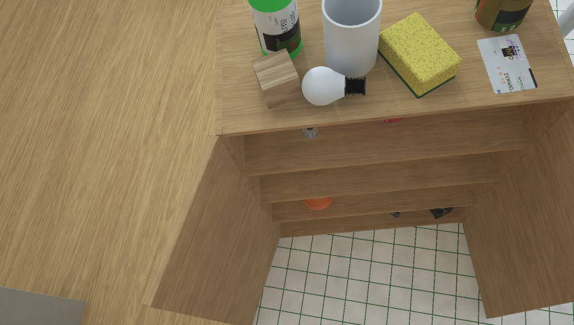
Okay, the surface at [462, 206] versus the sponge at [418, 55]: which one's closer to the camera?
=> The sponge at [418, 55]
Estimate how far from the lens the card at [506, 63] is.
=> Approximately 23.0 inches
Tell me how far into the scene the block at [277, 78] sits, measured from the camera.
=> Approximately 22.1 inches
